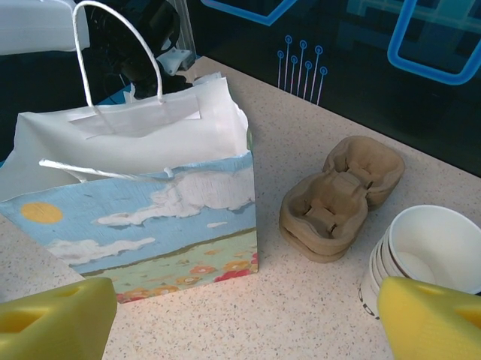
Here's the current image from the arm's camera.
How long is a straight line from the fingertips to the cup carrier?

approx 14.2 inches

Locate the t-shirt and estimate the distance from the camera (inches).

I can't tell, because I don't see any t-shirt.

